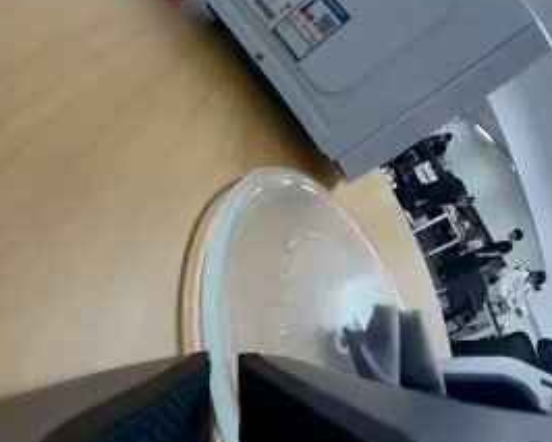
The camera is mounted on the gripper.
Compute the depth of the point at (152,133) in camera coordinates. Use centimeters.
The camera is 15.3 centimeters from the point at (152,133).
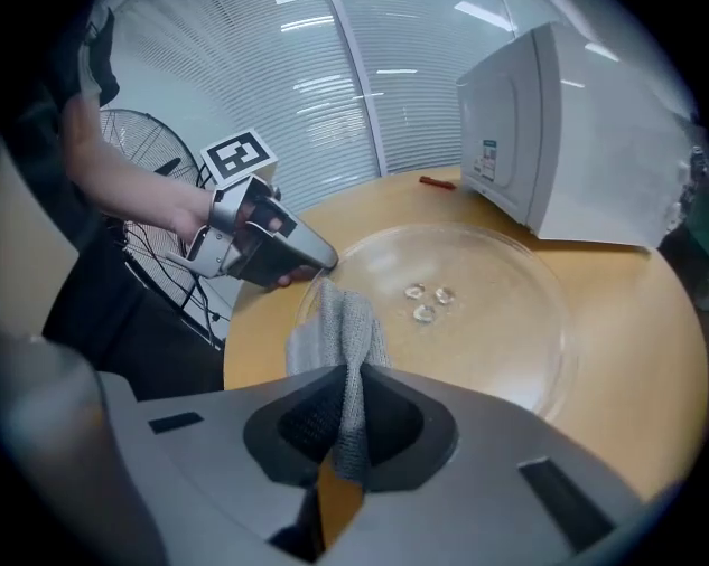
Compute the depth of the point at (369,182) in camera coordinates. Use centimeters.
The camera is 59.5 centimeters from the point at (369,182).
